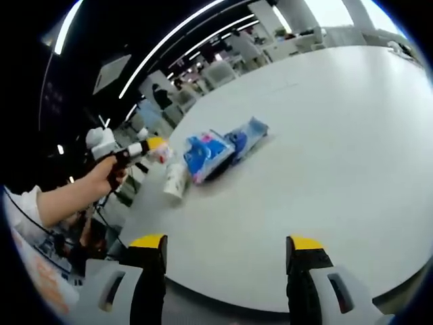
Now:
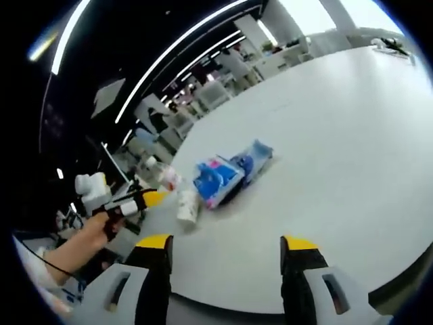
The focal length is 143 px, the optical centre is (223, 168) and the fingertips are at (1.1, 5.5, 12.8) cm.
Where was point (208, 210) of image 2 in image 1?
[194, 185]
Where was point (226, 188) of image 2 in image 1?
[213, 162]
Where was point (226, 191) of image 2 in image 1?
[213, 166]
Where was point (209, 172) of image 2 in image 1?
[199, 146]
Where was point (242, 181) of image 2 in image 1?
[232, 157]
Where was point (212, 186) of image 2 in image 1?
[201, 160]
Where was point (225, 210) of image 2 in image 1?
[211, 187]
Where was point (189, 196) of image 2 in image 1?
[178, 170]
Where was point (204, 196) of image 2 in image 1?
[192, 171]
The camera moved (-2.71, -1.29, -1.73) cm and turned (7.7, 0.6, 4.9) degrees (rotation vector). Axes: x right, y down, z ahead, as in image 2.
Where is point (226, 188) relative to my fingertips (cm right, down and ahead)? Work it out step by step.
In image 1: (213, 162)
Lens distortion: small
Corrected for the turn = (213, 162) rotated by (-7.7, -0.6, -4.9) degrees = (212, 182)
Parallax in x = 212 - 226 = -14 px
Pixels from centre = 212 - 223 = -11 px
Depth = (focal length · move right - pixels from centre · move ahead) / parallax = (143 · (-2.71) - (-11) · (-1.73)) / (-14) = (-387.53 - 19.03) / (-14) = -406.56 / (-14) = 29.0 cm
Right of the camera ≈ 0.7 cm
Down from the camera ≈ 3.9 cm
From the fingertips = (right, down, depth) - fingertips = (0.7, 3.9, 29.0) - (1.1, 5.5, 12.8) = (-0.4, -1.6, 16.2) cm
If I closed now, would that point be between the fingertips? no
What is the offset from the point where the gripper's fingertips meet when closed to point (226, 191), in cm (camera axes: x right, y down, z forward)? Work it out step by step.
In image 1: (213, 166)
Lens distortion: small
Corrected for the turn = (213, 166) rotated by (-7.7, -0.6, -4.9) degrees = (212, 186)
Parallax in x = 212 - 226 = -14 px
Pixels from centre = 212 - 223 = -11 px
Depth = (focal length · move right - pixels from centre · move ahead) / parallax = (143 · (-2.71) - (-11) · (-1.73)) / (-14) = (-387.53 - 19.03) / (-14) = -406.56 / (-14) = 29.0 cm
Right of the camera = (x - centre x) · depth / focal length = (226 - 223) · 29.0 / 143 = 0.6 cm
Down from the camera = (y - centre y) · depth / focal length = (191 - 168) · 29.0 / 143 = 4.7 cm
From the fingertips = (right, down, depth) - fingertips = (0.6, 4.7, 29.0) - (1.1, 5.5, 12.8) = (-0.5, -0.8, 16.2) cm
If I closed now, would that point be between the fingertips? no
